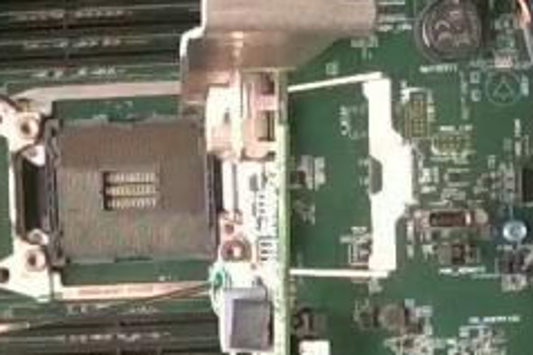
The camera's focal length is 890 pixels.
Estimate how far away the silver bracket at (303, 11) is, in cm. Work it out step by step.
Physical size ≈ 2.4 cm
Opposite edges: (203, 11), (374, 11)
Apparent size = 374 - 203 = 171 px
Depth = focal length × physical size / apparent size = 890 × 2.4 / 171 = 12.5 cm
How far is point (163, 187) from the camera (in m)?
0.312
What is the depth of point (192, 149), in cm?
31.1
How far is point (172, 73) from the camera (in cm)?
31.2
